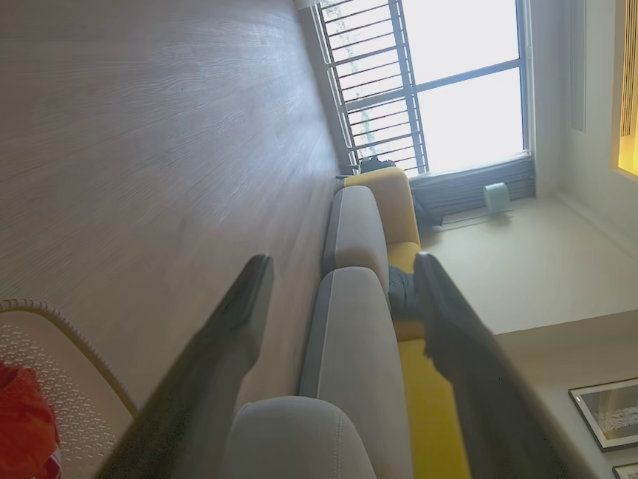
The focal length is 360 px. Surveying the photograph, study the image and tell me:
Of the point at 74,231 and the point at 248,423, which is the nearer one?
the point at 74,231

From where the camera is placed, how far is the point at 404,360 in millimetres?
1861

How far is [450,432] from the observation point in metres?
1.471

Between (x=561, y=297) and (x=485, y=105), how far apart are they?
79.27 inches

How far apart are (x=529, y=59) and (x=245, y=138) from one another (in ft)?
10.090

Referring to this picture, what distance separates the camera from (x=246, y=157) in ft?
4.517

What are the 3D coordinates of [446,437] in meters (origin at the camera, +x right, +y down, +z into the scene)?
(0.517, 0.810, 1.464)

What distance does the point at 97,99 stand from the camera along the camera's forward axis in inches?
28.60

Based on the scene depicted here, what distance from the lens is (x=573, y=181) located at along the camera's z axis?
10.984 ft

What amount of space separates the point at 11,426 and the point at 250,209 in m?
0.958

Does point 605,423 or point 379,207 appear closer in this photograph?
point 605,423

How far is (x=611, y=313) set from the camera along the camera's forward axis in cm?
220.1

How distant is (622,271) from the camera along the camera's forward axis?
8.113 feet

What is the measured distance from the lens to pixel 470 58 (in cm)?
324.1

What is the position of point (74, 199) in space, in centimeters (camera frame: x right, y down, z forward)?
(-40.9, -6.8, 63.5)

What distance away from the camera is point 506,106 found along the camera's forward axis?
3.411 meters

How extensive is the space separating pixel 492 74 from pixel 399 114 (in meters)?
0.977

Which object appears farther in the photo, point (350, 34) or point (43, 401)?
point (350, 34)

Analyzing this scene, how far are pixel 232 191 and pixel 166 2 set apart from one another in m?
0.574

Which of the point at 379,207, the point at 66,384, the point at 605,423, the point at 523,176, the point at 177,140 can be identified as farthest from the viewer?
the point at 523,176

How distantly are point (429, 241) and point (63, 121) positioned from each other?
3149 mm

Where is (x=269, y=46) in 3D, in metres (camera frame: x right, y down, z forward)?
(-0.277, -1.085, 2.009)

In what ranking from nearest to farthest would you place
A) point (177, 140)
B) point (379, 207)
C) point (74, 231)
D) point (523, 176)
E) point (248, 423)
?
1. point (74, 231)
2. point (248, 423)
3. point (177, 140)
4. point (379, 207)
5. point (523, 176)
